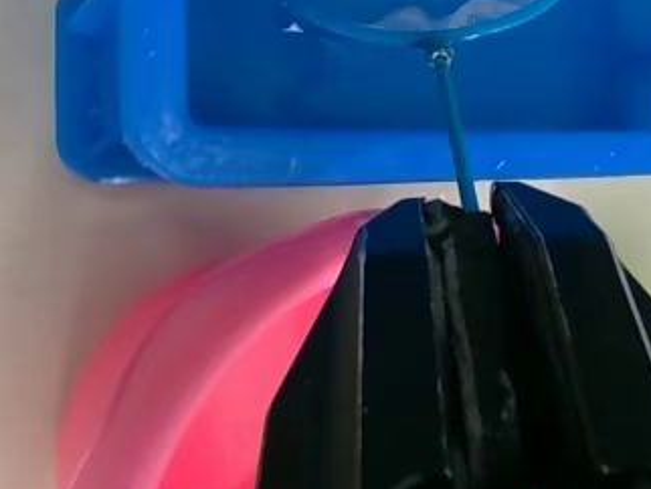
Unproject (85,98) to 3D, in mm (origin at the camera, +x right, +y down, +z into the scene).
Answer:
(-54, -34, 185)

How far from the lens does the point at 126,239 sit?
19.9cm

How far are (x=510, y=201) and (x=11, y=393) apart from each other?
14.9 centimetres

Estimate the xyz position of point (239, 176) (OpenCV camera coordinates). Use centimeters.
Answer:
(-1.5, -1.2, 14.0)

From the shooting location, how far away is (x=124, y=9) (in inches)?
5.08

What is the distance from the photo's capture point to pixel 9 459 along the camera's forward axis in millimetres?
194

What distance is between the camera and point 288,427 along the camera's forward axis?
63 mm

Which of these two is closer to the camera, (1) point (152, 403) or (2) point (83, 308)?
(1) point (152, 403)

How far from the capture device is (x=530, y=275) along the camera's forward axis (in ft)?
0.229

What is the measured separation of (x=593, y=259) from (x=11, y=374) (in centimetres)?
15.8

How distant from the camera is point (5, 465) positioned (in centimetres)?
19.3

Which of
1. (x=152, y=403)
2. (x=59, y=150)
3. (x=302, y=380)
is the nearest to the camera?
(x=302, y=380)

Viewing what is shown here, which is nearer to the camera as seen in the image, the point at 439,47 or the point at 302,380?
the point at 302,380

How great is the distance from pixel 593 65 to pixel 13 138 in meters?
0.179

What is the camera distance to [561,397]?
6.0cm

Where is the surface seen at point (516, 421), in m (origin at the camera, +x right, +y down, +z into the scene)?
(0.015, 0.014, 0.064)

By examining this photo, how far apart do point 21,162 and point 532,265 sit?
0.149 m

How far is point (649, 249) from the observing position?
0.278m

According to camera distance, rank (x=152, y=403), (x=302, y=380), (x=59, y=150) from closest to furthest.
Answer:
(x=302, y=380) < (x=152, y=403) < (x=59, y=150)

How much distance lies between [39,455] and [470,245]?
5.92 inches

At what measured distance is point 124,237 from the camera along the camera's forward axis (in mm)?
199
